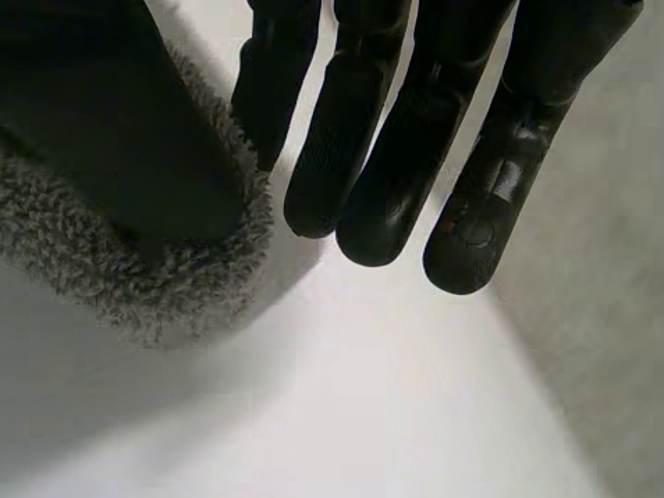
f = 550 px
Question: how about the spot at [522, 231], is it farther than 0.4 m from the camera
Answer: Yes

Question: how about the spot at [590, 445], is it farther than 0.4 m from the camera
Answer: Yes

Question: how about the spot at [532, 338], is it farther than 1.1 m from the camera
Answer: No

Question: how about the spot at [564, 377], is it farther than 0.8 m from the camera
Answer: No

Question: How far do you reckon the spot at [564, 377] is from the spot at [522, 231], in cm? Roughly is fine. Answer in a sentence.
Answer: The real-world distance between the spot at [564, 377] and the spot at [522, 231] is approximately 18 cm.

